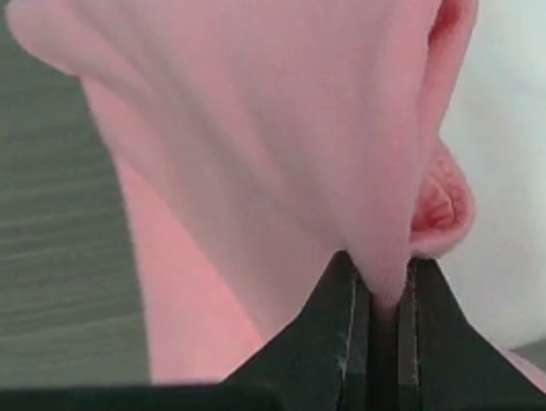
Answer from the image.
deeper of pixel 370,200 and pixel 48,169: Pixel 48,169
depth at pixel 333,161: 134 mm
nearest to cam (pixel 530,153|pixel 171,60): Pixel 171,60
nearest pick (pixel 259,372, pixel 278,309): Pixel 259,372
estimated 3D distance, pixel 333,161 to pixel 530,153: 207 mm
